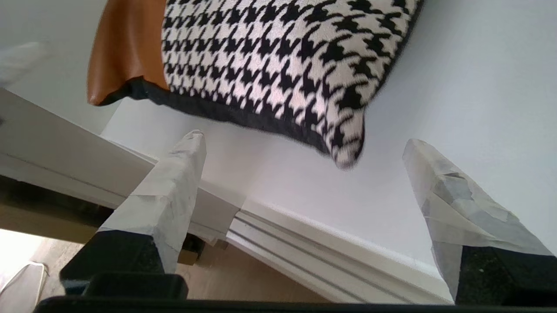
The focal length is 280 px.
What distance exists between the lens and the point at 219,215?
32.51 inches

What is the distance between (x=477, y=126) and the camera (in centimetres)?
20.4

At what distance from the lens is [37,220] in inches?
22.69

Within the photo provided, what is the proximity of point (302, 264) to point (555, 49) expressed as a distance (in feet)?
2.054

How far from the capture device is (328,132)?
16.3 cm

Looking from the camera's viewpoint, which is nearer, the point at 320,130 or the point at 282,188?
the point at 320,130

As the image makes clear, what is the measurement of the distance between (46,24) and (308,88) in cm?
46.7

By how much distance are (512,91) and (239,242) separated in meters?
0.753

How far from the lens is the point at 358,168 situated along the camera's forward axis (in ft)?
0.777

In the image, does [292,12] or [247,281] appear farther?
[247,281]

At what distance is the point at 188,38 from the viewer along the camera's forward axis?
25.1cm

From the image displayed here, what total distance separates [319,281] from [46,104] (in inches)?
25.25

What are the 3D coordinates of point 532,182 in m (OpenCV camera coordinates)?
(0.162, 0.016, 0.175)

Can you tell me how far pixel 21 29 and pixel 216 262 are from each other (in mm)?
754

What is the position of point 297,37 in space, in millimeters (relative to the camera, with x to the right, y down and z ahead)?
(12, -75, 173)

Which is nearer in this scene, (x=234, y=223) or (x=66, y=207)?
(x=66, y=207)

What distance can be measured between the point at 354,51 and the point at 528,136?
138 mm

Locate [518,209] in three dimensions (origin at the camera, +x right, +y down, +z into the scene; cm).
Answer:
(15.1, 3.3, 17.3)

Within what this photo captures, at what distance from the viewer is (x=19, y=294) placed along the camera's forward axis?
1.418 metres

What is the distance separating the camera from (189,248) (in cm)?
95.7

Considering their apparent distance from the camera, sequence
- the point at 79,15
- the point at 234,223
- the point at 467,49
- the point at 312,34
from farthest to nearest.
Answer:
the point at 234,223 > the point at 79,15 > the point at 467,49 > the point at 312,34

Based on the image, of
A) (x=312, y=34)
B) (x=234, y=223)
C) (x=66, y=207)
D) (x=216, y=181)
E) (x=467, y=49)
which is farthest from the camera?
(x=234, y=223)

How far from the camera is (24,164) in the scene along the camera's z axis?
1.479 feet
